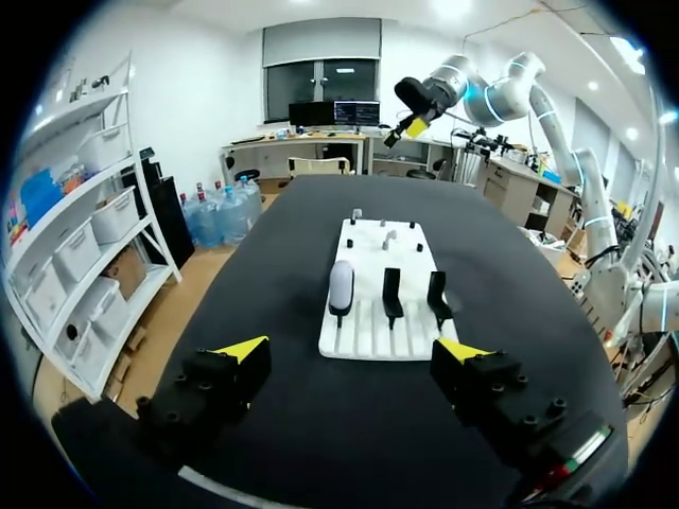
Operator: If you stretched a string from the case at x=340, y=287 straight to the point at x=394, y=95, how long would it be? Tell me briefly.
Robot: Around 293 centimetres.
Operator: The point at x=492, y=213 and the point at x=523, y=160: distance? Answer in a sentence.
Robot: The distance is about 250 centimetres.
